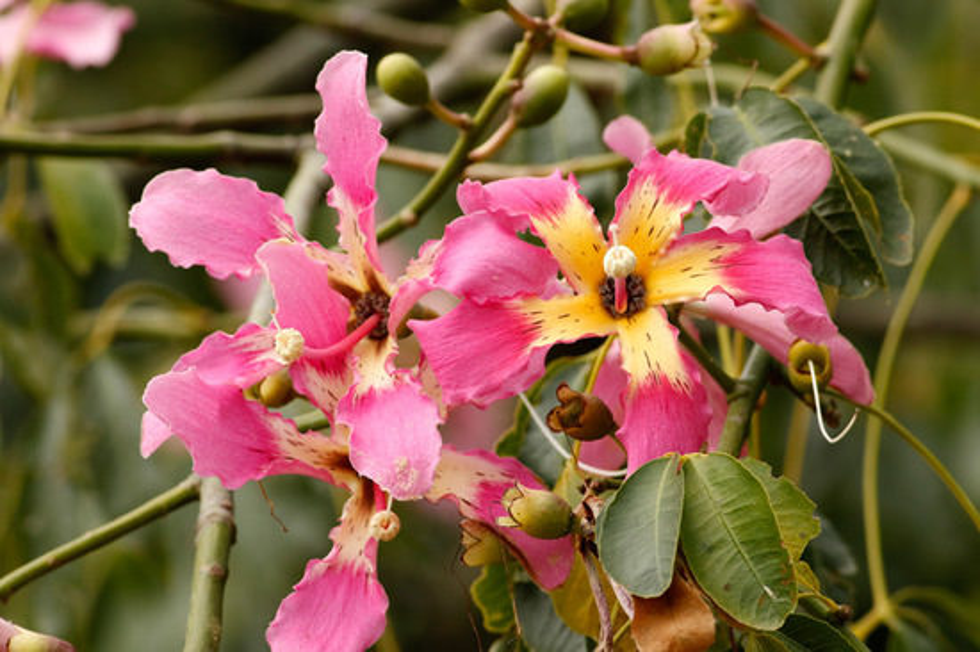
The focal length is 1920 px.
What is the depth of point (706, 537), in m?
0.522
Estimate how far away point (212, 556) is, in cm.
58.5
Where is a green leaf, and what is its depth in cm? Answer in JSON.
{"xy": [736, 542], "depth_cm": 51.7}
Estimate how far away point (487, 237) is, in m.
0.538
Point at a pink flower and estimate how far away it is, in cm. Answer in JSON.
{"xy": [622, 287], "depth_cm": 54.8}
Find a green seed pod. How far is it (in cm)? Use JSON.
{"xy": [672, 48], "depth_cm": 62.4}
